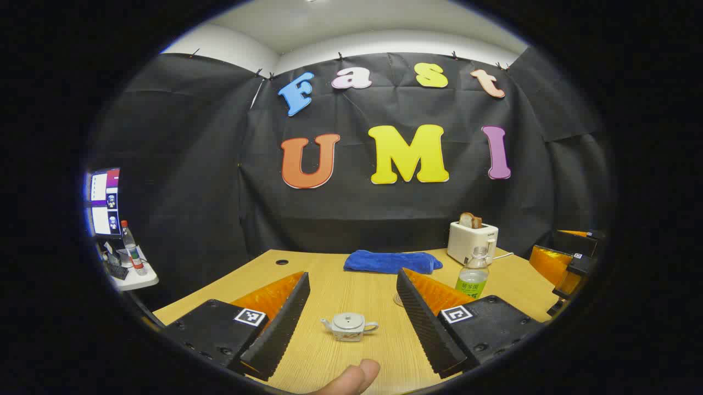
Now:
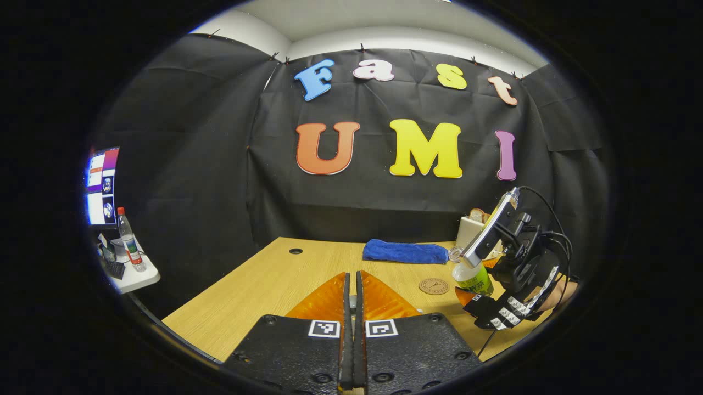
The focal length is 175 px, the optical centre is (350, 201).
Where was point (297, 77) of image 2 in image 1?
[281, 92]
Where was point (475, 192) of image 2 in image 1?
[465, 195]
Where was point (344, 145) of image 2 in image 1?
[325, 157]
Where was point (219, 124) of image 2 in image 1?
[209, 144]
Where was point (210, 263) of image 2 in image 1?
[208, 273]
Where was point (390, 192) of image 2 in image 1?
[373, 202]
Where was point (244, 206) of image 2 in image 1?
[237, 220]
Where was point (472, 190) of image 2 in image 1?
[461, 193]
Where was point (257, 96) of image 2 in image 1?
[245, 114]
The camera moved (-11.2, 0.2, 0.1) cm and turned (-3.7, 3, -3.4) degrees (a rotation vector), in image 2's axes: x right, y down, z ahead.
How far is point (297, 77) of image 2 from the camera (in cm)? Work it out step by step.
Same point in image 1: (281, 92)
Lens distortion: too large to triangulate
Depth by eye ~ 77.2 cm
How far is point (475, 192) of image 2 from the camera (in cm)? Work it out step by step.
Same point in image 1: (465, 195)
Lens distortion: too large to triangulate
Depth by eye ~ 66.3 cm
